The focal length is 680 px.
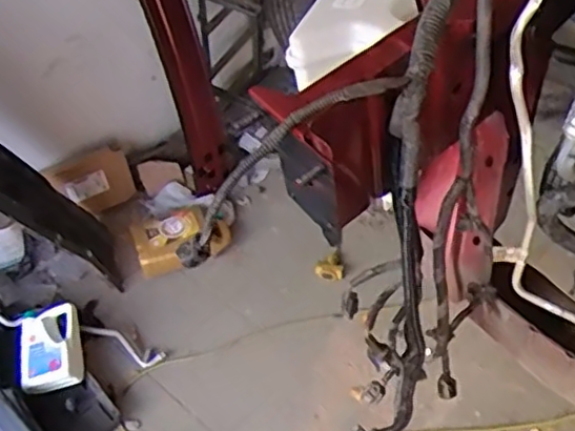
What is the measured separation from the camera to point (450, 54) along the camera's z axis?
0.52 meters

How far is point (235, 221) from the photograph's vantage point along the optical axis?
2.15 m

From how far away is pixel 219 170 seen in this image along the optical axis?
215.4 cm

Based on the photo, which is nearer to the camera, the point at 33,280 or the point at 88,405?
the point at 88,405

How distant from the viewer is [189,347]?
1924 mm

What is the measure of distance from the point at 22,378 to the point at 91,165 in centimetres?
67.4

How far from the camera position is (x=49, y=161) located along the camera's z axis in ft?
7.61

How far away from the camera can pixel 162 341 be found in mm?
1928

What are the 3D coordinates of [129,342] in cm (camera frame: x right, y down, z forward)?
(-42.1, 33.9, 180.5)

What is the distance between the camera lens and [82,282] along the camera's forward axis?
1972 mm

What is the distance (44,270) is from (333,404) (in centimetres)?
92.9

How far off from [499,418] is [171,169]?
3.907ft

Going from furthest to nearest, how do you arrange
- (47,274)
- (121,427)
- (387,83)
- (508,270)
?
(47,274) > (121,427) > (508,270) > (387,83)

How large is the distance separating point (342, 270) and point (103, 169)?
30.38 inches

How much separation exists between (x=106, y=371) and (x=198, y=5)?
42.64 inches

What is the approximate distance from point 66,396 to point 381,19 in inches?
53.44

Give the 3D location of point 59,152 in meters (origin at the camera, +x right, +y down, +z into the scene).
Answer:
(-0.763, -0.209, 2.270)

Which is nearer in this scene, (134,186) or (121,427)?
(121,427)

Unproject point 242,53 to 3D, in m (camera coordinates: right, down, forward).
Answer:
(-0.157, -0.564, 2.355)

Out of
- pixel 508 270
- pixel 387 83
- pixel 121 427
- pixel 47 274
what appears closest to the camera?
pixel 387 83

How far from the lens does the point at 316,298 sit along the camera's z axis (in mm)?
2104

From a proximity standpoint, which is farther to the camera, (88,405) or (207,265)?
(207,265)

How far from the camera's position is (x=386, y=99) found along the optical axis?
48.9cm
